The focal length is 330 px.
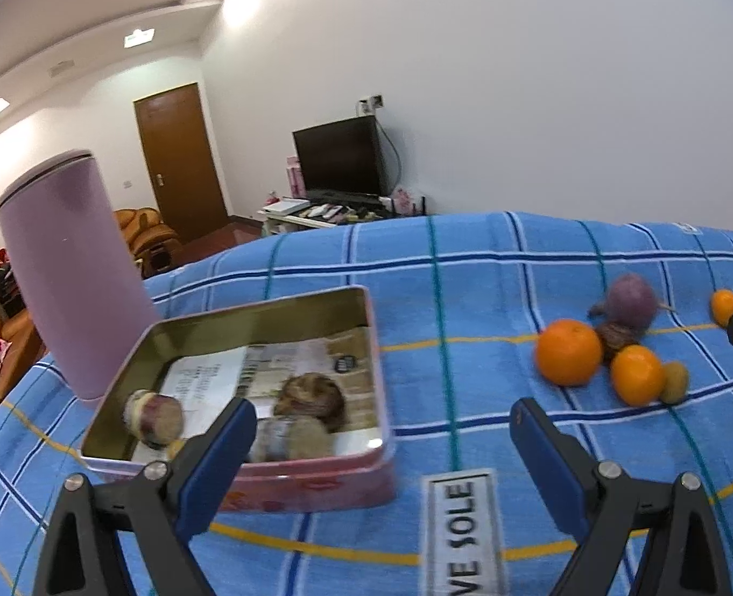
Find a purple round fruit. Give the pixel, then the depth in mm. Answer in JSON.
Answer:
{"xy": [631, 300], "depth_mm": 189}

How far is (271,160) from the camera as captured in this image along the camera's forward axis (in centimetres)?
269.7

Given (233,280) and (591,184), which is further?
(591,184)

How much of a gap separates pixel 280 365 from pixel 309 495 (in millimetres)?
131

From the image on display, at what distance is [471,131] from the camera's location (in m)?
1.263

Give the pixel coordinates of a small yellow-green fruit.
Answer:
[675,380]

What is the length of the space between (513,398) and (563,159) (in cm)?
121.7

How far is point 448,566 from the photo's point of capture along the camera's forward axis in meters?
0.107

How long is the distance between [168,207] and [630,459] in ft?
14.688

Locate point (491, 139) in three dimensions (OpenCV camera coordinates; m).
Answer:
(0.520, -0.679, 1.215)

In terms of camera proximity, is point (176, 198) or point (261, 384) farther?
point (176, 198)

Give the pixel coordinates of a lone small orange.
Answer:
(724, 306)

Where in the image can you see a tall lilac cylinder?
(68,276)

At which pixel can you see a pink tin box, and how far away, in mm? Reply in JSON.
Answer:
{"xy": [305, 492], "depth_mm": 135}

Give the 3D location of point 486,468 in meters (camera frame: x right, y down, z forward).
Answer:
(0.062, 0.089, 0.148)

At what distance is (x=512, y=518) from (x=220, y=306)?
1.020ft

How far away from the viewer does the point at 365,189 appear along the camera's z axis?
69.06 inches

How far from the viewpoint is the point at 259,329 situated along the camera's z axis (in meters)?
0.269

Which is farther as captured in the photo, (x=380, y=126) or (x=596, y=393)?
(x=380, y=126)

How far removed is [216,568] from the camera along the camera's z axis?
0.375 ft

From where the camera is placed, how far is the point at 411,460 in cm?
16.7

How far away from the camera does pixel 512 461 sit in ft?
0.483
